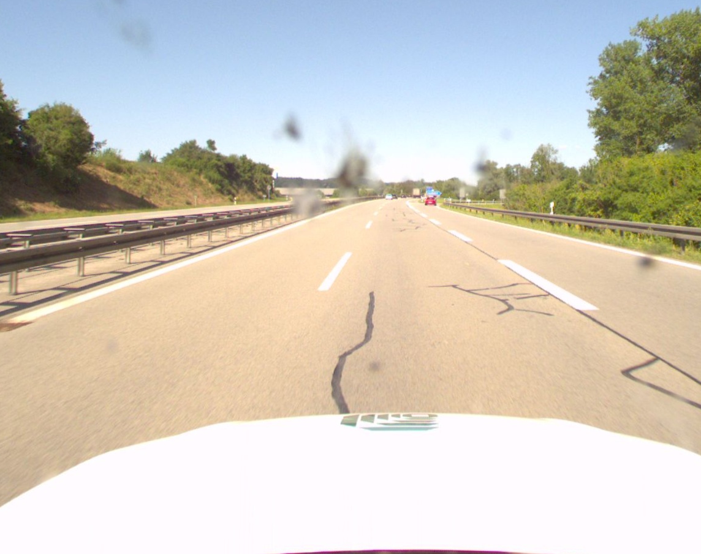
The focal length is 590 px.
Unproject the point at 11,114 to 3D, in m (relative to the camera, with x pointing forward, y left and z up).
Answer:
(45.91, 25.99, 12.45)

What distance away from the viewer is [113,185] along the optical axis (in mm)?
58908

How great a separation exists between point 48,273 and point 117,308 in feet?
14.3

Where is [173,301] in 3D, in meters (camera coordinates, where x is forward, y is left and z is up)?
(8.82, 2.51, -0.31)

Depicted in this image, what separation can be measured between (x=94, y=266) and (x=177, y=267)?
1732 mm

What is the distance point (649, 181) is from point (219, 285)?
3473cm

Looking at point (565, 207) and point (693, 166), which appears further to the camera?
point (565, 207)

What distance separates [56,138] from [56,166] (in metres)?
2.35

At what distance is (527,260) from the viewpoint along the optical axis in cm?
1368

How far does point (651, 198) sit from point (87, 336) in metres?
35.2

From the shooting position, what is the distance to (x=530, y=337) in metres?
6.29

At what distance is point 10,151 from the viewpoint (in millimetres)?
44928

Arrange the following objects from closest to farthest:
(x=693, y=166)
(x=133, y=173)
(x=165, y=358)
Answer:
(x=165, y=358) → (x=693, y=166) → (x=133, y=173)

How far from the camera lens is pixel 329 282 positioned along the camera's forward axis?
1054 cm

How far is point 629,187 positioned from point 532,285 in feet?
119

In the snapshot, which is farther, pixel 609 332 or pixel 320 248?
pixel 320 248

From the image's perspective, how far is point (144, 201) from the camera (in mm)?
58627

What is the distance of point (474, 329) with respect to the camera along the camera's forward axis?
6760 mm

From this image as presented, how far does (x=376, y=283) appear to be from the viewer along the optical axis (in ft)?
34.2

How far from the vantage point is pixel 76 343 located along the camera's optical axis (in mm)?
6593

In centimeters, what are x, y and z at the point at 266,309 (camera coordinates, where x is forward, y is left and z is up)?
(821, 110, -38)

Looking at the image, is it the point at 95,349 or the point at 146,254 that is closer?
the point at 95,349

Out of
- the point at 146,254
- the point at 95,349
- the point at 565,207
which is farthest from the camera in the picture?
the point at 565,207
